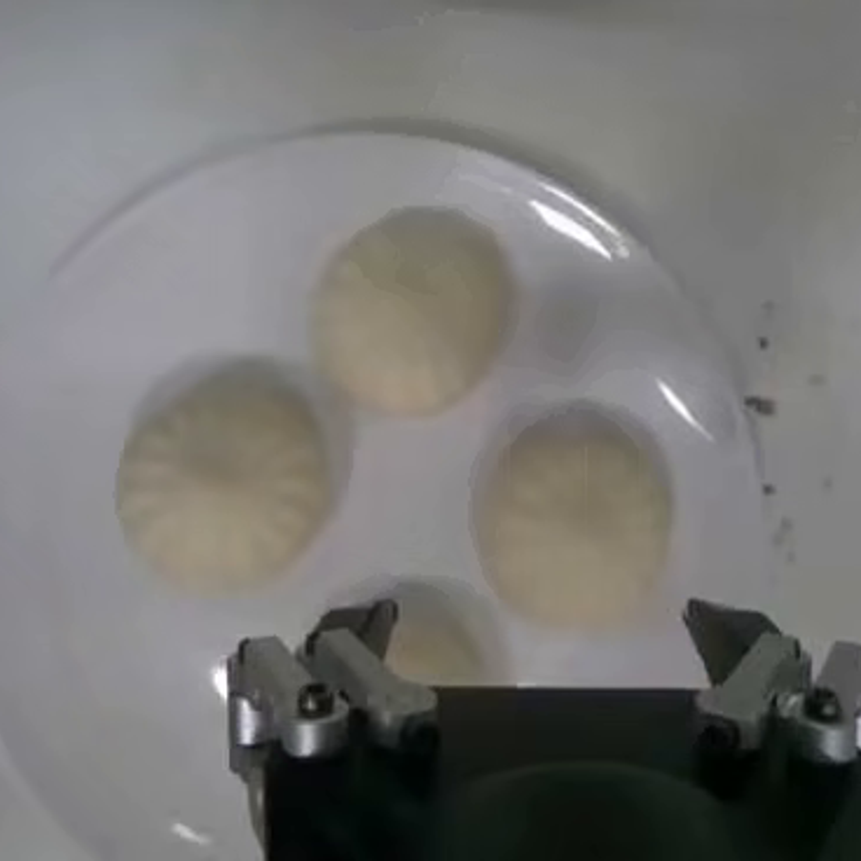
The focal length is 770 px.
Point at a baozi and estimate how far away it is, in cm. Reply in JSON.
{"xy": [412, 279], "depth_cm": 31.1}
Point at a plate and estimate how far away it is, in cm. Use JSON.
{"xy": [54, 614], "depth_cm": 28.8}
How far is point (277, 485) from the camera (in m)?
0.303
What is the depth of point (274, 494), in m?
0.302
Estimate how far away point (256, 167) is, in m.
0.296
